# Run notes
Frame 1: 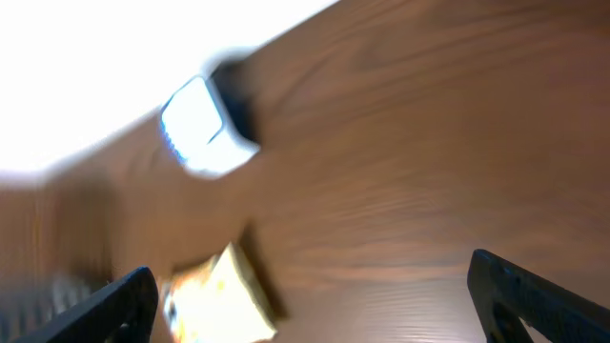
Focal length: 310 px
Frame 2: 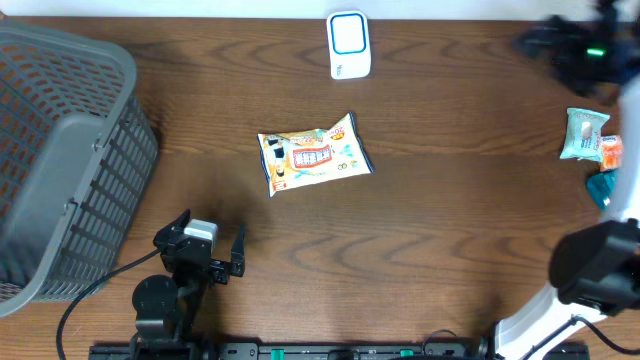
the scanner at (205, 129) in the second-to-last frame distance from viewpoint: 0.403 m.
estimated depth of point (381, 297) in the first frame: 0.344 m.
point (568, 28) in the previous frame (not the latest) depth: 0.271 m.
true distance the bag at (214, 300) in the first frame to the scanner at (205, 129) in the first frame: 0.242 m.
